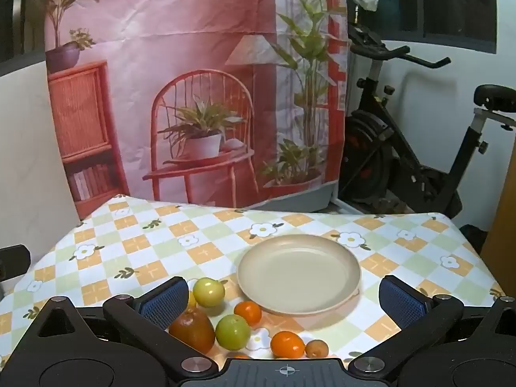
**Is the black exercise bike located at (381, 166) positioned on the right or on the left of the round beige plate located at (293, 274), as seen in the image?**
right

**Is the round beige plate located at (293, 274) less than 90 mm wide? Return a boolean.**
false

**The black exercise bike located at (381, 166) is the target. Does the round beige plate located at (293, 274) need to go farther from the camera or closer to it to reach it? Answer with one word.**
farther

